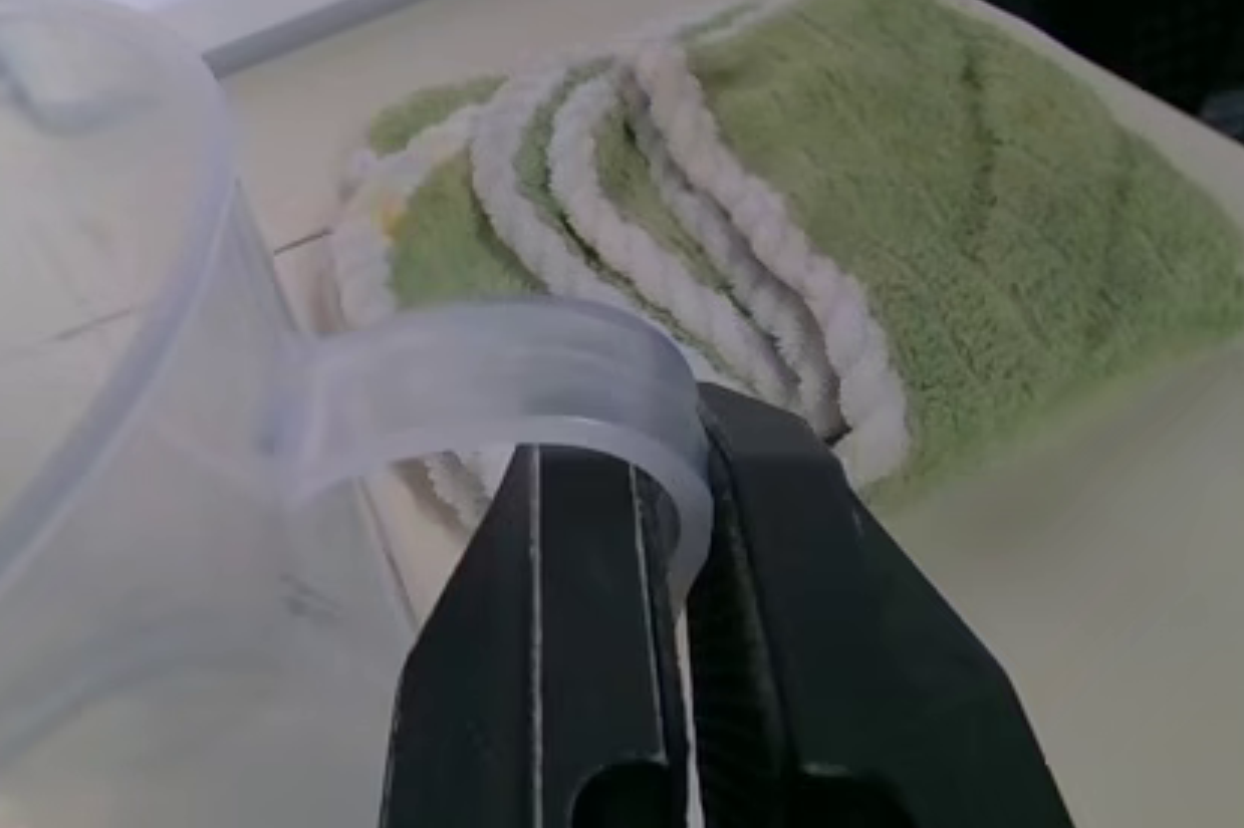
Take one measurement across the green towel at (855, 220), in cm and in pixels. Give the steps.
Actual span ≈ 15.9 cm
Edges: (453, 87), (1217, 340)
Span in the image = √((1217 − 453)² + (340 − 87)²) = 805 px
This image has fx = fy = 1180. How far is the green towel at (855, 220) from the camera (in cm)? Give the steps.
Depth = focal length × actual span / span in the image = 1180 × 15.9 / 805 = 23.3 cm
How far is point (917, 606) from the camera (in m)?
0.066
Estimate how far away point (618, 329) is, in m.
0.081
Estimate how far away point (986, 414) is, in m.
0.192
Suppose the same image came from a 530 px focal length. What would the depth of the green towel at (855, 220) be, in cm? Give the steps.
Depth = focal length × actual span / span in the image = 530 × 15.9 / 805 = 10.5 cm
